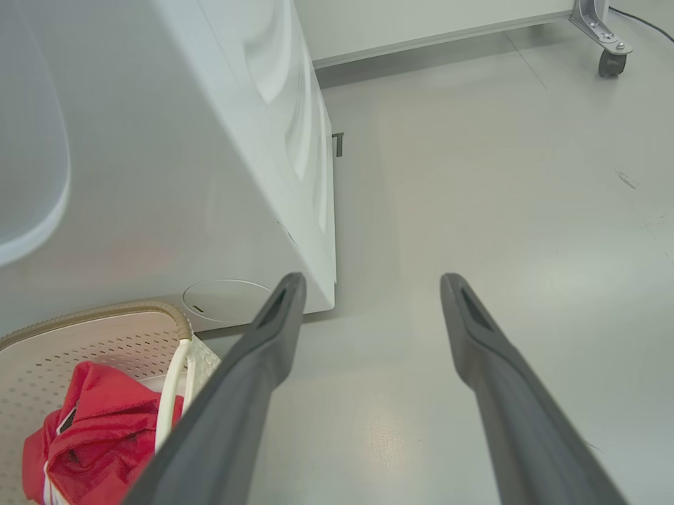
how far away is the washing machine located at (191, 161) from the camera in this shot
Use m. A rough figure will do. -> 0.24 meters
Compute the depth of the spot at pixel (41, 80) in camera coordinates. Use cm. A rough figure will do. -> 21 centimeters
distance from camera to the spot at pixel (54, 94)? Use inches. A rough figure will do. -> 8 inches
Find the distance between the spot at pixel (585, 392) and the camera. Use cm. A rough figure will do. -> 30 centimeters
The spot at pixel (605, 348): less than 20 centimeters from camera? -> no
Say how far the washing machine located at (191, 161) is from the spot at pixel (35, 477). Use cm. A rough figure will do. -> 31 centimeters
